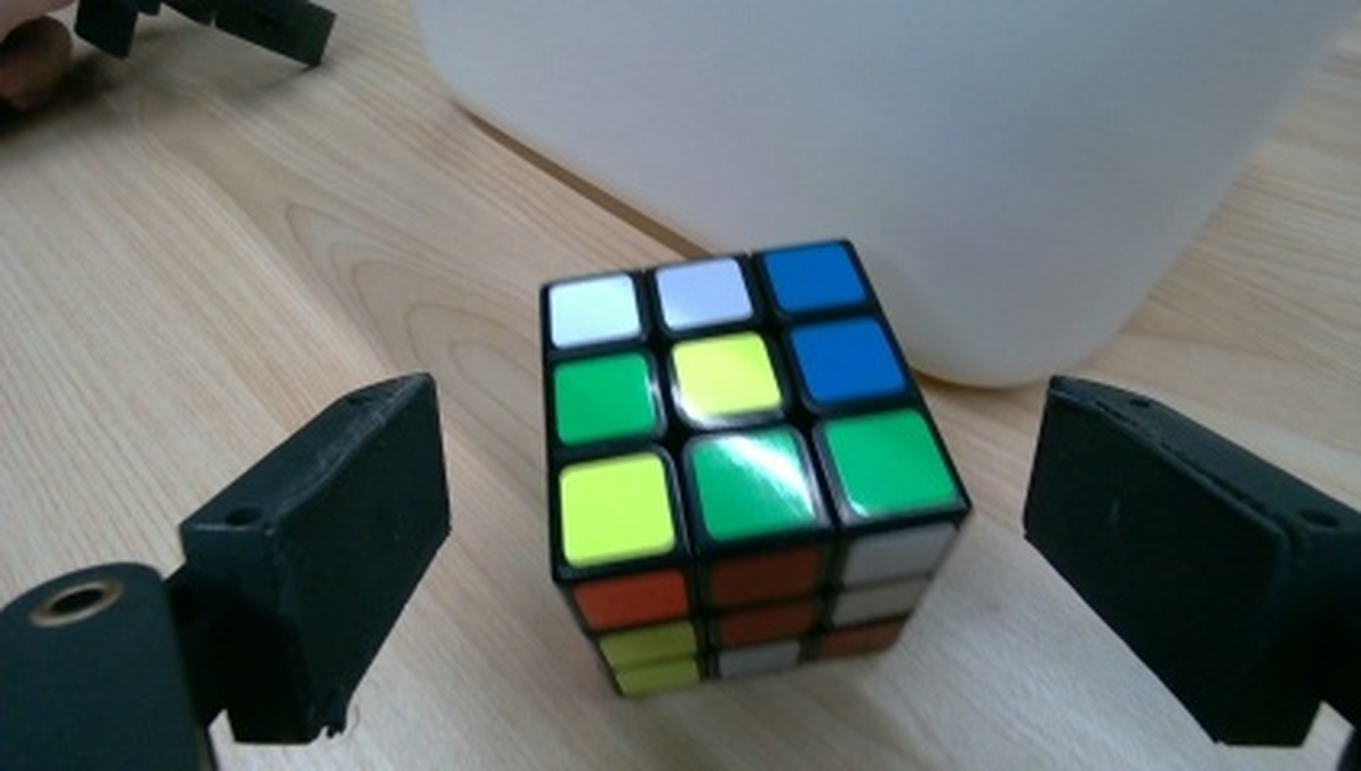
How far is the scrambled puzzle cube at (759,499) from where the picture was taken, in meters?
0.09 m.
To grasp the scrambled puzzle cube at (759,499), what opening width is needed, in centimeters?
5 cm.
